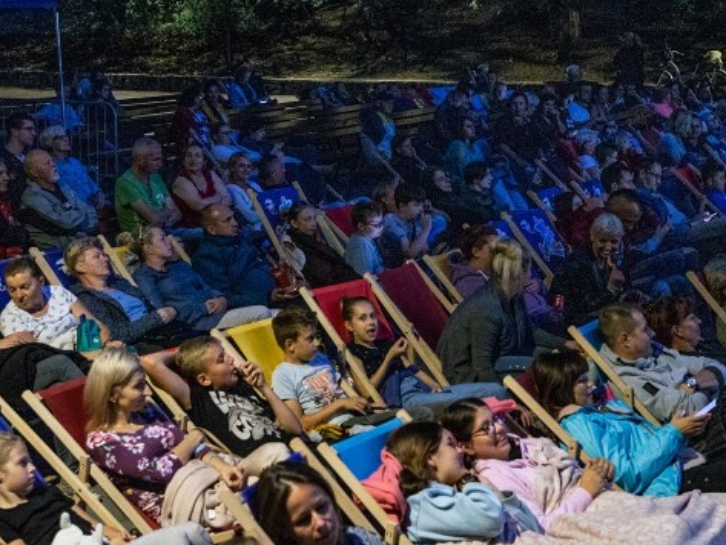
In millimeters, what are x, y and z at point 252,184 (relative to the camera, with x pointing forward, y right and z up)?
(11281, -820, 649)

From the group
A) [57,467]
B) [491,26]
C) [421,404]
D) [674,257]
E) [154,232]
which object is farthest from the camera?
[491,26]

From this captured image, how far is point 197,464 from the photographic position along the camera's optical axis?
5589 mm

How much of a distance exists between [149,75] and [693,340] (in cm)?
2614

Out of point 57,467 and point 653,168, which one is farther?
point 653,168

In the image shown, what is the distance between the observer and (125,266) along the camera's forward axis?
8.22 m

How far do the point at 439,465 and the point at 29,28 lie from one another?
30.0 metres

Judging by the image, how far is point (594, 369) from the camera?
23.2 feet

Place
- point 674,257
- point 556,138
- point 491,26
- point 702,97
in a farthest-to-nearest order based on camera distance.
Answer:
point 491,26 > point 702,97 > point 556,138 > point 674,257

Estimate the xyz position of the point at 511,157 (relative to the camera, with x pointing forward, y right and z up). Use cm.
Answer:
(1439, 140, 109)

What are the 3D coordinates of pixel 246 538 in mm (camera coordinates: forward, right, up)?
(4208, -321, -729)

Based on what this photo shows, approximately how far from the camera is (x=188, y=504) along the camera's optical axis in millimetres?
5373

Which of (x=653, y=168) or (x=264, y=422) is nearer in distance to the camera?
(x=264, y=422)

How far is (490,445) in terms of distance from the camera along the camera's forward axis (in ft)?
19.2

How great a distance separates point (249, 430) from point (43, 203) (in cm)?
301

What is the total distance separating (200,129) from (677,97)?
27.8ft

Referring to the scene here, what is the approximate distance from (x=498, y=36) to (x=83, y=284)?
26.6 metres

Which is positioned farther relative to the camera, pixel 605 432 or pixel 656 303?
pixel 656 303

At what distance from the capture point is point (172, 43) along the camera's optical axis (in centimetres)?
3503

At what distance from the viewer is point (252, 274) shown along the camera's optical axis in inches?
340

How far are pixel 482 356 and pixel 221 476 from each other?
223 cm

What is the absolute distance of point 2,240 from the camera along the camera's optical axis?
844 cm

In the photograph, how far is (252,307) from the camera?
8.01 m
